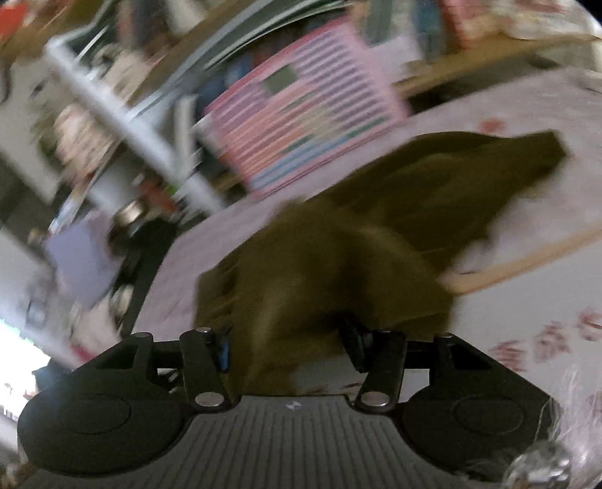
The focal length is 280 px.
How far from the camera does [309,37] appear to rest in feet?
1.221

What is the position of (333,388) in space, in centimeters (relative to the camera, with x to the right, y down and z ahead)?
(3.6, 11.8, 21.8)

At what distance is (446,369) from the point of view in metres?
0.063

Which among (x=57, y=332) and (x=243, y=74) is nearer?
(x=243, y=74)

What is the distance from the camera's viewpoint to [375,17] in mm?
341

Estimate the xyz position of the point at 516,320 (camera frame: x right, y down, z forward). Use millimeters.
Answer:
(167, 52, 153)

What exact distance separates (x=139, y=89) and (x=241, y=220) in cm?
34.5

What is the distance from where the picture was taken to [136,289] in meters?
0.603

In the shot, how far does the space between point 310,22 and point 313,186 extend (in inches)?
11.79

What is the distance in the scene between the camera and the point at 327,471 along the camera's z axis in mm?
37

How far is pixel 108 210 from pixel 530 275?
3.346 ft

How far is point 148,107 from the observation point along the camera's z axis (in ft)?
1.729

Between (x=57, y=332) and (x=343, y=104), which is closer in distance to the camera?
(x=343, y=104)

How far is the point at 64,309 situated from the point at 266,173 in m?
2.605

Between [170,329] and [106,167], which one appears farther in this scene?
[106,167]

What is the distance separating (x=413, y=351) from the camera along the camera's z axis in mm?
84

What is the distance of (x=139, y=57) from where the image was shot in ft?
1.278

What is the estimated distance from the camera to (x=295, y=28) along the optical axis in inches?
14.87

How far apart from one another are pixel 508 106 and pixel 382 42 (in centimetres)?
23.2

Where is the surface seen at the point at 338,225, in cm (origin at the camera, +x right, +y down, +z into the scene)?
(2.7, -1.5, 15.8)

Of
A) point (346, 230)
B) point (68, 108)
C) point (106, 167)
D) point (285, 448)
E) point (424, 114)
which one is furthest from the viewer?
point (106, 167)

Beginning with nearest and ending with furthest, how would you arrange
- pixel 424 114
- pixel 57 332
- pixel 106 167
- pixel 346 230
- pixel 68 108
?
pixel 346 230
pixel 424 114
pixel 68 108
pixel 106 167
pixel 57 332

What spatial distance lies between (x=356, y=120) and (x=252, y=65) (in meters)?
0.233
